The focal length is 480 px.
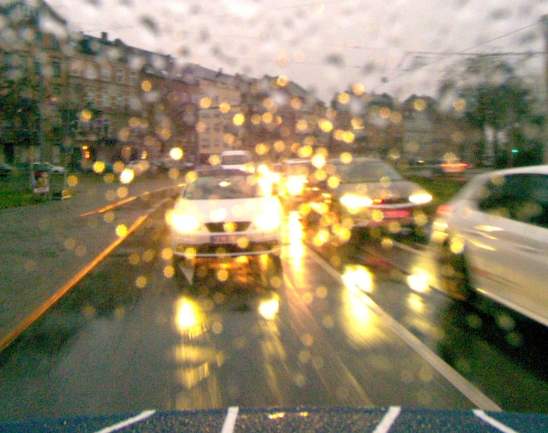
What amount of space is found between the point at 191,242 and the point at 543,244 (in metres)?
4.47

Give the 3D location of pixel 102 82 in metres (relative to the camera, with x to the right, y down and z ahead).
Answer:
(-23.87, -18.45, 62.56)

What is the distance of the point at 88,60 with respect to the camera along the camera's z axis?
6017cm

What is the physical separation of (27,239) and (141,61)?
65284mm

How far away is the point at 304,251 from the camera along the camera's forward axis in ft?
30.0

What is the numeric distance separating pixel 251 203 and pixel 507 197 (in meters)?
4.60

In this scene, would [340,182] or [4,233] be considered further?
[340,182]

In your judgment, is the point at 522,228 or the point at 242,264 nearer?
the point at 522,228

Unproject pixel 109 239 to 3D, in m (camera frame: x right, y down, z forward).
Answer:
(-3.66, 0.48, 10.31)

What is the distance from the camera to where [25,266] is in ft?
24.3

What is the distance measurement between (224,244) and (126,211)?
10737 millimetres

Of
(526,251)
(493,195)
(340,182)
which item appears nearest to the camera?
(526,251)

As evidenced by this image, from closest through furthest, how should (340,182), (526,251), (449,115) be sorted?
(526,251)
(340,182)
(449,115)

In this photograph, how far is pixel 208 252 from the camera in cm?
691

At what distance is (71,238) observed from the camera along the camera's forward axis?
33.0 ft

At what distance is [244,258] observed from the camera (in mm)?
7594

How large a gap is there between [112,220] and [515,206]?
37.6 feet

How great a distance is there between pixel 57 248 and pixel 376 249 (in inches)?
240

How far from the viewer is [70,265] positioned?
7656mm

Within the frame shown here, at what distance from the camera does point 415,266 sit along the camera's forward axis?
775 centimetres

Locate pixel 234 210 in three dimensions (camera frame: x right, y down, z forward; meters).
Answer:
(-0.67, -0.11, 7.73)

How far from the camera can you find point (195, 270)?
24.4 feet

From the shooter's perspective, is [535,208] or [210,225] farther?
[210,225]
